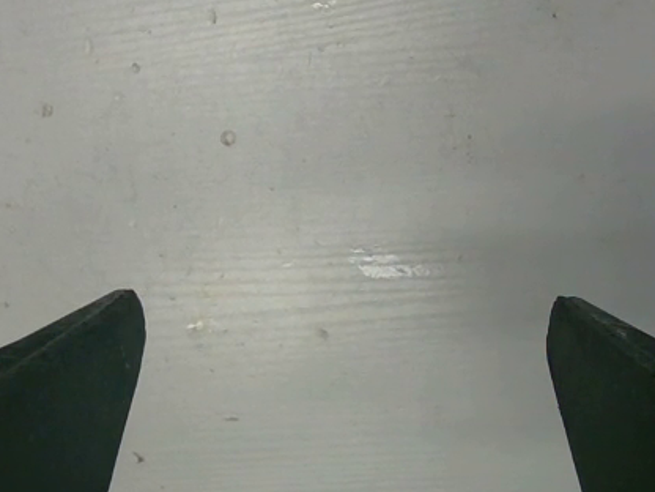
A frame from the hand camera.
- What is the distance between the camera and the spot at pixel (x=542, y=199) in mm?
- approximately 249 millimetres
- The spot at pixel (x=373, y=327) to the spot at pixel (x=43, y=477), how far in mm?
- approximately 181 millimetres
- For this image, is the camera closer to the spot at pixel (x=564, y=70) or not, when compared with the spot at pixel (x=373, y=327)? Yes or no?
- yes
- Distance of the spot at pixel (x=46, y=160) from camera < 100 millimetres? Yes or no?
- no
- What's the straight distance from the spot at pixel (x=542, y=199) over to the spot at pixel (x=564, y=70) in mm?
- approximately 47 millimetres
